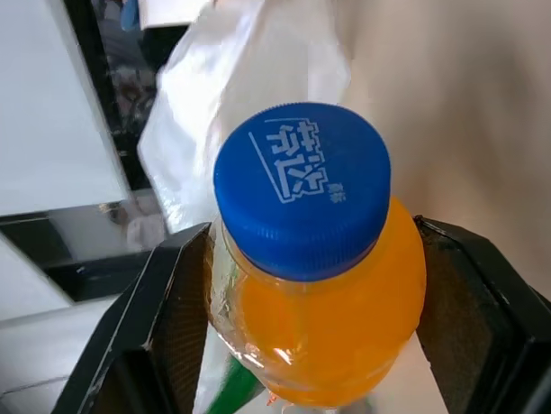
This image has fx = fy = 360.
(1) Between the spot at (498,61) and the spot at (169,265), which is at greater depth?
Solution: The spot at (498,61) is further away.
(2) Check whether the distance from the camera to the spot at (492,40) is below 0.06 m. Yes or no?
Solution: no
(3) How far away from the viewer does the spot at (258,264) sit?
Solution: It's about 0.064 m away.
